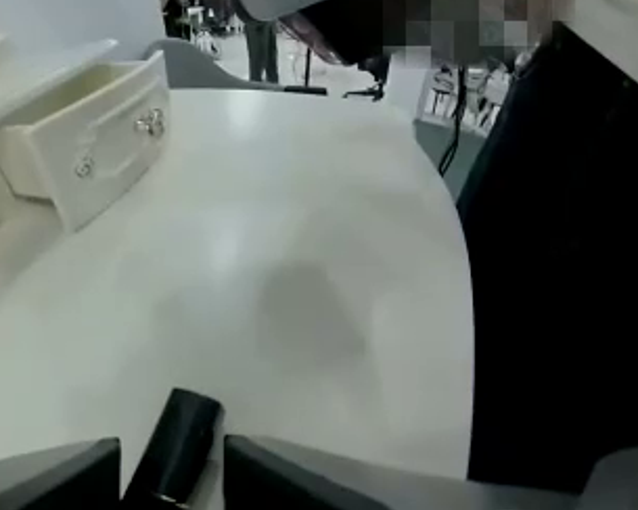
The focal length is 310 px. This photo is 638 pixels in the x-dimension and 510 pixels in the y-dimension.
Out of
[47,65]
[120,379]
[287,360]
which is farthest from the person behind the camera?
[47,65]

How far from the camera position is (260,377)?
136mm

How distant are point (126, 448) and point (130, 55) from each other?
64.2 cm

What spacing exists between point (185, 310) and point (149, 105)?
6.65 inches

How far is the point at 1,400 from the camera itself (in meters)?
0.084

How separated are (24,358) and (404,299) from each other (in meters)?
0.210

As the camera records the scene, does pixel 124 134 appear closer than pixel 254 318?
No

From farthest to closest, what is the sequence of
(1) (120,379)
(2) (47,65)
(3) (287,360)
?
1. (2) (47,65)
2. (3) (287,360)
3. (1) (120,379)

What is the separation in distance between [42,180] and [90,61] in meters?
0.132

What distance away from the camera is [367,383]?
148 millimetres

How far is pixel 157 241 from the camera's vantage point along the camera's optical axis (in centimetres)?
17.8

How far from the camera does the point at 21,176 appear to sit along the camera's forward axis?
14.5 cm

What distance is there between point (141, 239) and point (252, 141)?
0.156 meters

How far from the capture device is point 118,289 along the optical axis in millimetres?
146

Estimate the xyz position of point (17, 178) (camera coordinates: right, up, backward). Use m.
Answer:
(-0.196, 0.061, -0.147)

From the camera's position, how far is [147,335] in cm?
13.3

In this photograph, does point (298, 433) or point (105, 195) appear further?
point (105, 195)

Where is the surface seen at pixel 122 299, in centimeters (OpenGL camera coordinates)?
(-10.1, -2.3, -14.2)

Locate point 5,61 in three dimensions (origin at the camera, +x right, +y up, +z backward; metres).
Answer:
(-0.291, 0.222, -0.192)

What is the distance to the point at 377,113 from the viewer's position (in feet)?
1.225

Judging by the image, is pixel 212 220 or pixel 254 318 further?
pixel 212 220

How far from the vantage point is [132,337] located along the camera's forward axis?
13.0 cm

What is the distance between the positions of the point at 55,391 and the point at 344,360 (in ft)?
0.453
